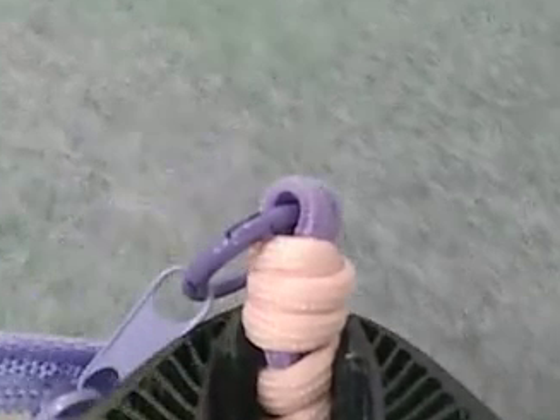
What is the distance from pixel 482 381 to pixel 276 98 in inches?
6.68

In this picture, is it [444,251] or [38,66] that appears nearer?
[444,251]

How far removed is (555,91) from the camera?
0.383 m

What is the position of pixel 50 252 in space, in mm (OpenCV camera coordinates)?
(-99, 18, 346)

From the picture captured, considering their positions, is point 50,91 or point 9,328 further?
point 50,91

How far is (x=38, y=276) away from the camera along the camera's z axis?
0.340 meters

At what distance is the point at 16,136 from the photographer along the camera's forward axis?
1.243 ft

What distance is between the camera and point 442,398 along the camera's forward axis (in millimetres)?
103

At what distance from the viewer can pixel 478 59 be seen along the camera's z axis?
396 mm

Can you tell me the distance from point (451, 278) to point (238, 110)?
13.4 cm

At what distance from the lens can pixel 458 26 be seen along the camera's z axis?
408 millimetres

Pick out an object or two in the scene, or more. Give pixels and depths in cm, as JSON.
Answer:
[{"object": "pink coiled zip charm", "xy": [293, 292], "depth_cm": 11.1}]

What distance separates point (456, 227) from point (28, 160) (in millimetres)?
201

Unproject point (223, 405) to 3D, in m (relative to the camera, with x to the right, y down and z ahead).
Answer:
(-0.008, 0.028, 0.114)

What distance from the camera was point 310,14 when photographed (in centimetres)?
41.6

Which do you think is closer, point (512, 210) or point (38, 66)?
point (512, 210)

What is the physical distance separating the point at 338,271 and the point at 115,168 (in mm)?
267

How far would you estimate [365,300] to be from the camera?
328 millimetres
